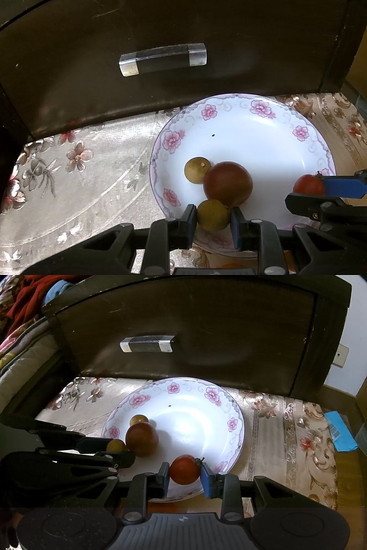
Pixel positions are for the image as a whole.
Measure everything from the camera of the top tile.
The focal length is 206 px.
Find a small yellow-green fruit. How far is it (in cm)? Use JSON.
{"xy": [197, 170], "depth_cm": 18.8}
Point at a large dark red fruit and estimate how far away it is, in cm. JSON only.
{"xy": [228, 183], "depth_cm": 16.4}
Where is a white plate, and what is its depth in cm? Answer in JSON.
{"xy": [267, 142], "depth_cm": 23.1}
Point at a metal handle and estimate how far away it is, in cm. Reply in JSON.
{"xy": [162, 60], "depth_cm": 18.3}
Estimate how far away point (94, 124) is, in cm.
23.9
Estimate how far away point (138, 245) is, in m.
0.092
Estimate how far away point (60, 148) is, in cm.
22.2
